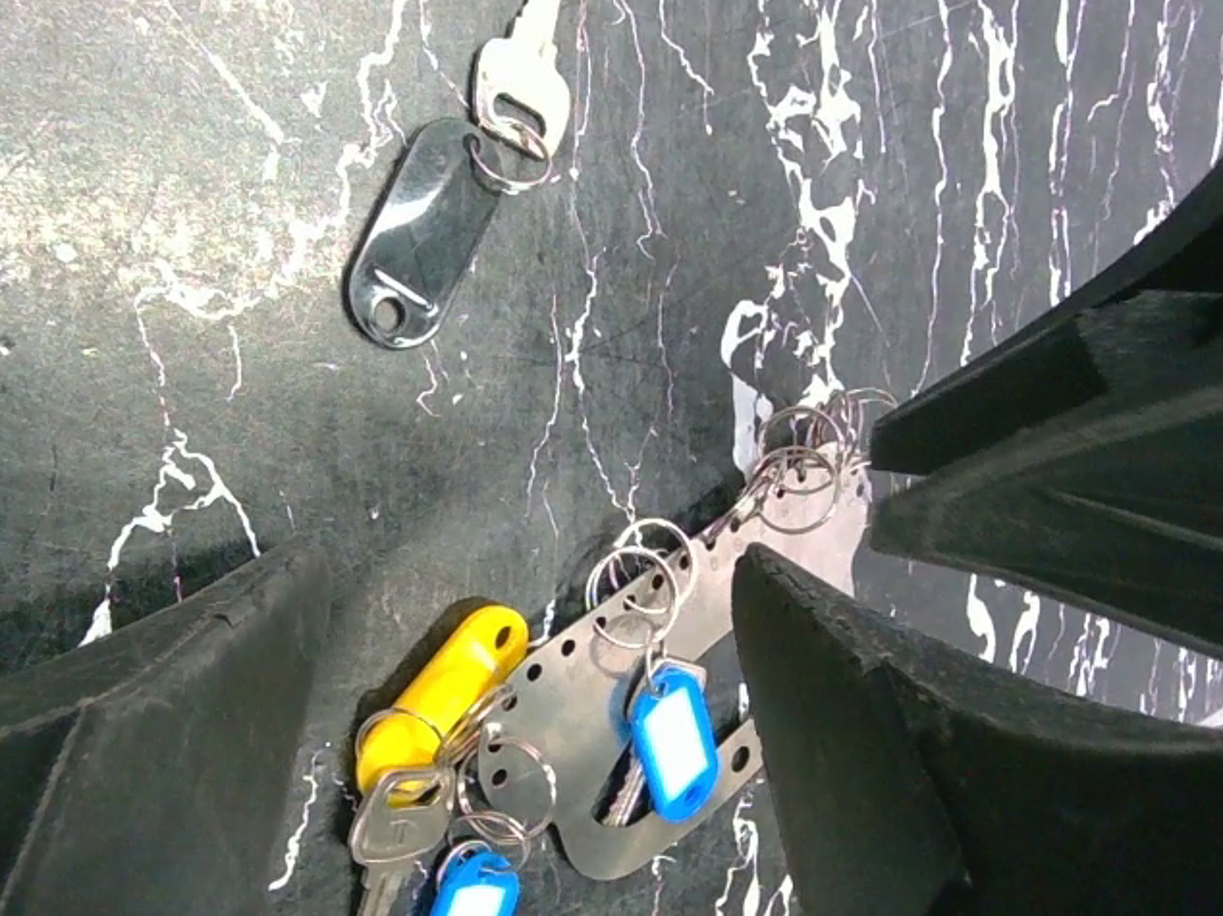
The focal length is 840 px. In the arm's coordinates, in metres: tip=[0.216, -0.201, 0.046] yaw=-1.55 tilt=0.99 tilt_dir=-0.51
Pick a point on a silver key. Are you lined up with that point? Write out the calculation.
Silver key: at (400, 834)
Where the gripper would land if lowered vertically: (433, 536)
Gap right in the picture ≈ -0.009 m
Gap up in the picture ≈ -0.061 m
Picture right, in the arm's axes = (cos(yaw), sin(yaw)) = (cos(-1.55), sin(-1.55)) = (0.021, -1.000)
Picture up, in the arm's axes = (-sin(yaw), cos(yaw)) = (1.000, 0.021)
Move = gap right × picture right + gap up × picture up = -0.009 × (0.021, -1.000) + (-0.061) × (1.000, 0.021) = (-0.061, 0.008) m
New position = tip + move = (0.216, -0.201) + (-0.061, 0.008) = (0.155, -0.193) m
Distance to move = √((-0.061)² + 0.008²) = 0.062 m
Lined up (within 0.02 m)? 0.062 ≥ 0.02, so no
